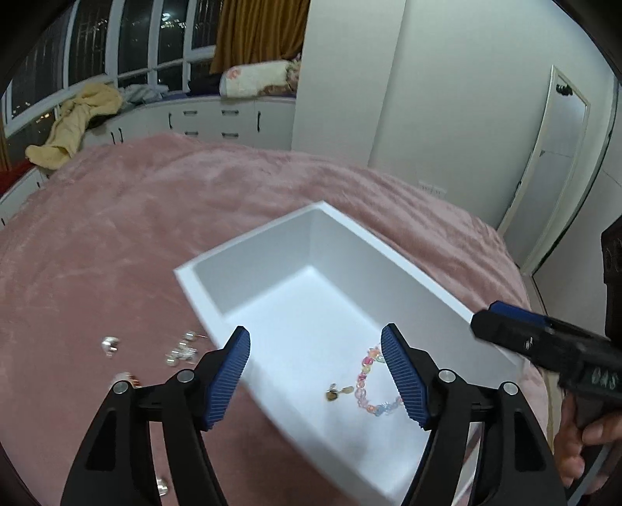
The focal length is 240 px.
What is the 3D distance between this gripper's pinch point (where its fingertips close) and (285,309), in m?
0.16

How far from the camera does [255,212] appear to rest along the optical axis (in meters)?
0.40

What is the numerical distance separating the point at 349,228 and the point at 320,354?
14.1 cm

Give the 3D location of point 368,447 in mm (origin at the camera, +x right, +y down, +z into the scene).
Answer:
(55, 178, 185)

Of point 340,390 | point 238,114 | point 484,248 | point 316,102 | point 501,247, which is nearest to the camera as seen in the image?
point 340,390

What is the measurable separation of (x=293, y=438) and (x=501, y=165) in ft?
4.64

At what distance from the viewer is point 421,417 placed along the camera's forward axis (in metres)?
0.06

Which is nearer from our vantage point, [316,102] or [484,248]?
[484,248]

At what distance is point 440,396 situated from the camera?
6.7 cm

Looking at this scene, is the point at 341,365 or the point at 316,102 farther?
the point at 316,102

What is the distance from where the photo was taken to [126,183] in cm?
41.4

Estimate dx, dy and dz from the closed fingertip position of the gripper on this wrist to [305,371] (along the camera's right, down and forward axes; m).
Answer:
(-0.008, 0.075, 0.107)

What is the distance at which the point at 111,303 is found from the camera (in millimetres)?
241

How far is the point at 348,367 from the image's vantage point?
0.806ft

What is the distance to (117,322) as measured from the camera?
228 millimetres

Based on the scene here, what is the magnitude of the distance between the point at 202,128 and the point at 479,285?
1.82 meters

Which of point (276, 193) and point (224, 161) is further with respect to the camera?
point (224, 161)

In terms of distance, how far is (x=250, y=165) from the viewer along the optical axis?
20.56 inches

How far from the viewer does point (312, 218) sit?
11.05 inches

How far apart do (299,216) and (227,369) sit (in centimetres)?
20.7

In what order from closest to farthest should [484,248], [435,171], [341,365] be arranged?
[341,365] → [484,248] → [435,171]

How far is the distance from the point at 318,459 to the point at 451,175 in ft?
4.36

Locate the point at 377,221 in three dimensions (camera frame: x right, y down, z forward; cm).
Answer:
(11.1, -8.1, 40.0)

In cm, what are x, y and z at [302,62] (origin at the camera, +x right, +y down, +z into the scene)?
(-4.6, -87.5, 73.9)

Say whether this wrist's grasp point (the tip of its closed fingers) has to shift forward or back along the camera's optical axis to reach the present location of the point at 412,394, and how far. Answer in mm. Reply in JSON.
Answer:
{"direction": "back", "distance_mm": 55}

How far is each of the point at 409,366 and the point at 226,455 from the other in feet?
0.66

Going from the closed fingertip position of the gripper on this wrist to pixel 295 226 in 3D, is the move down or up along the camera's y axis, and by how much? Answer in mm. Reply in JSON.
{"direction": "up", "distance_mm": 82}
